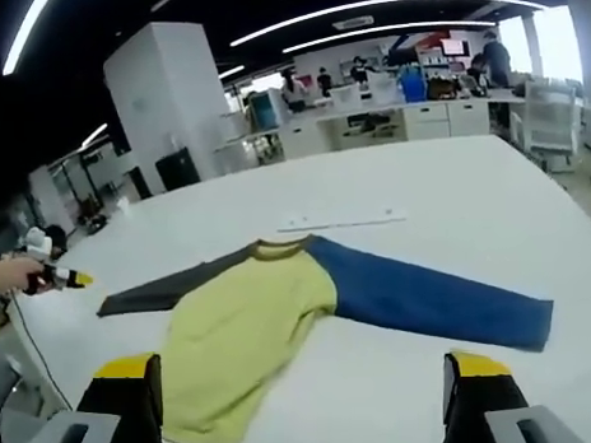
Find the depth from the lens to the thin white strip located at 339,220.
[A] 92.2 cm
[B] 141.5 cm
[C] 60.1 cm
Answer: C
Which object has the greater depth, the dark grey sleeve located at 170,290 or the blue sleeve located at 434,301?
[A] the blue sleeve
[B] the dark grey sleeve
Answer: B
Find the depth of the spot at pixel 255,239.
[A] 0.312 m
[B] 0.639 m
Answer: B
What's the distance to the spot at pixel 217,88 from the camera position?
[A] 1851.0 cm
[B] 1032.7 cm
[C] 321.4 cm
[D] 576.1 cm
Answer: C
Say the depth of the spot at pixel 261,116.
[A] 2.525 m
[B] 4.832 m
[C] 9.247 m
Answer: A
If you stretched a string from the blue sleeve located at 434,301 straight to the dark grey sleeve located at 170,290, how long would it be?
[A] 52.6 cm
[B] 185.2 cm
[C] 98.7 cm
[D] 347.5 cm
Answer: A
